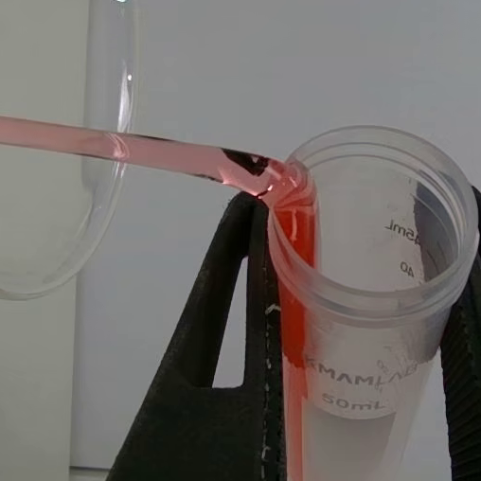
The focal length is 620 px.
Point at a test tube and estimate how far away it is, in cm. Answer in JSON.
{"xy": [347, 349], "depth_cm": 10.0}
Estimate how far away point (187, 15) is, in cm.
35.6
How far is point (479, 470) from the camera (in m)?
0.081
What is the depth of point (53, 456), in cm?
33.1
